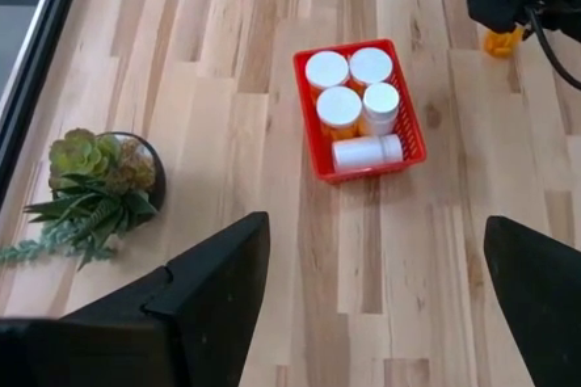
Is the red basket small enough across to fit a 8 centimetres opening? no
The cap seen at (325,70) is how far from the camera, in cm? Roughly 44.6 centimetres.
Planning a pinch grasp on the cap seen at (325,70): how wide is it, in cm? Something like 4.4 centimetres.
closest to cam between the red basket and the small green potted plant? That would be the small green potted plant.
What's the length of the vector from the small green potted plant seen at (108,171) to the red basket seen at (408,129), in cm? Approximately 28.6 centimetres.
